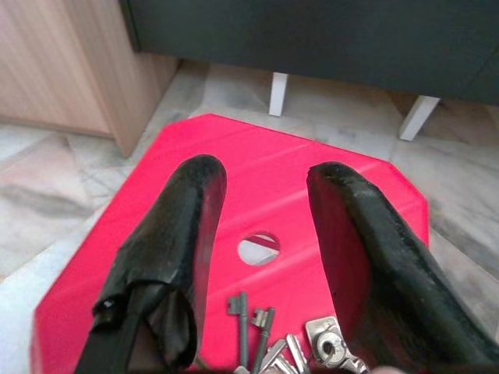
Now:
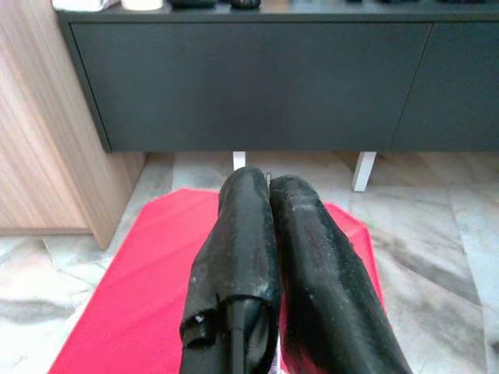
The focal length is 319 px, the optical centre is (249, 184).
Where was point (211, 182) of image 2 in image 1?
[245, 103]
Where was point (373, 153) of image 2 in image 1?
[436, 100]
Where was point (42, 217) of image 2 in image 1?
[65, 115]
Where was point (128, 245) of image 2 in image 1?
[136, 175]
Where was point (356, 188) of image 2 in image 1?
[403, 137]
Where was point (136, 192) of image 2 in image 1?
[164, 101]
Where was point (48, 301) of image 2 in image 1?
[70, 199]
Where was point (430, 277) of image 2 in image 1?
[460, 246]
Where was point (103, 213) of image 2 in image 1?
[127, 120]
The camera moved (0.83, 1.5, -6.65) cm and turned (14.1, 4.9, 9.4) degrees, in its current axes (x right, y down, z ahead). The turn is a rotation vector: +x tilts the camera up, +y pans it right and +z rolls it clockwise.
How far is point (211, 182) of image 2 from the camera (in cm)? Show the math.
In image 1: (245, 103)
Lens distortion: small
With the camera's turn undone = (245, 103) rotated by (-14.1, -4.9, -9.4) degrees = (212, 187)
Shift in y = 187 − 182 = 5 px, too small to triangulate
Depth by eye ≈ 111.4 cm
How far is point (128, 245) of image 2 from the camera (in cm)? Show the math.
In image 1: (136, 175)
Lens distortion: small
With the camera's turn undone = (136, 175) rotated by (-14.1, -4.9, -9.4) degrees = (107, 278)
Shift in y = 278 − 245 = 33 px
Pixels from centre = 278 − 184 = 94 px
Depth = (focal length × move down − pixels from centre × move ahead) / shift = (319 × 1.5 − 94 × (-6.65)) / 33 = (478.5 − (-625.1)) / 33 = 1103.6 / 33 = 33.4 cm
